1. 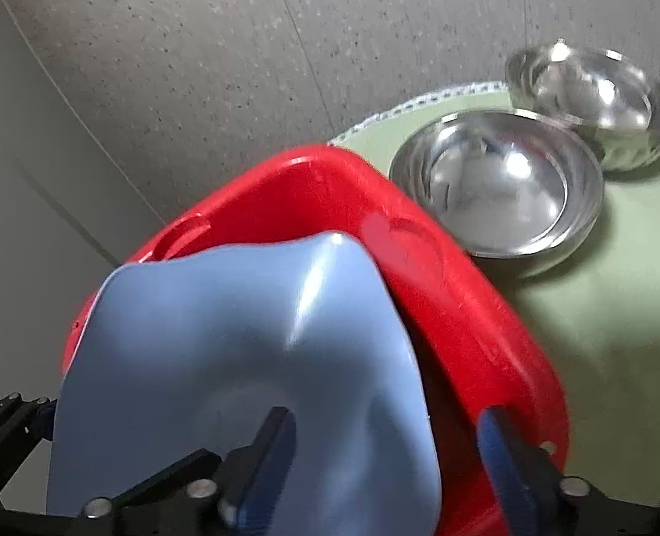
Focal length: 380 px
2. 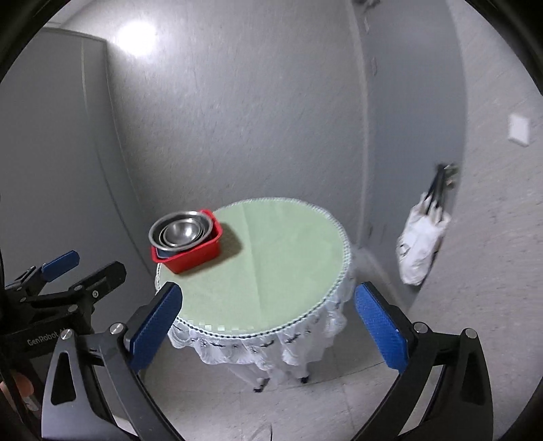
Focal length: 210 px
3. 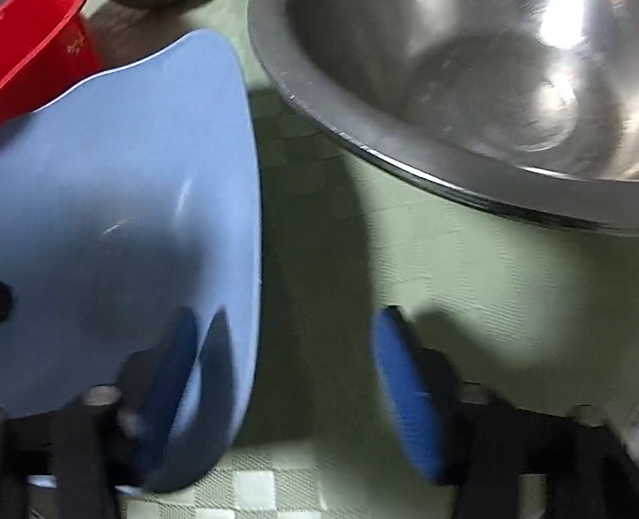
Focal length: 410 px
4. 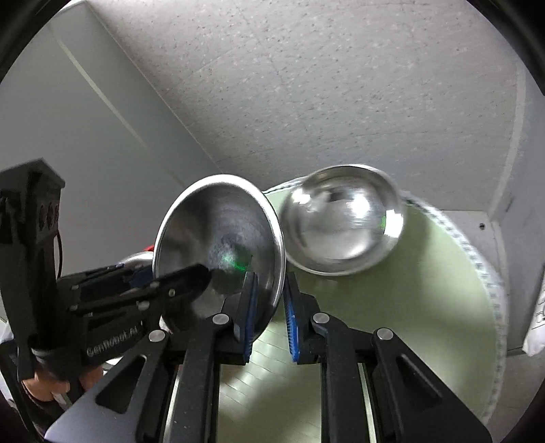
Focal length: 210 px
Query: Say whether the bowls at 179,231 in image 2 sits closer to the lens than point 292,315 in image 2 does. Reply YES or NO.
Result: NO
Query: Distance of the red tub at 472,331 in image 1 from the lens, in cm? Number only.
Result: 12.5
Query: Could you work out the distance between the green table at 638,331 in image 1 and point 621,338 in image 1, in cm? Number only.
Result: 1.4
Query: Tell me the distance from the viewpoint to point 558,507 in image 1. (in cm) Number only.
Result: 5.6
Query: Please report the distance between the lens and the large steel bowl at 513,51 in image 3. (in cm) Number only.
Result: 17.7
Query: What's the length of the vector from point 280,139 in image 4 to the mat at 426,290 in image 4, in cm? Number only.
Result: 106.2
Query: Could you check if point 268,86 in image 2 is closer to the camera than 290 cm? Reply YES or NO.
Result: YES
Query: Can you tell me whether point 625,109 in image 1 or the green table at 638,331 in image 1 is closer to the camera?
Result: green table at 638,331 in image 1
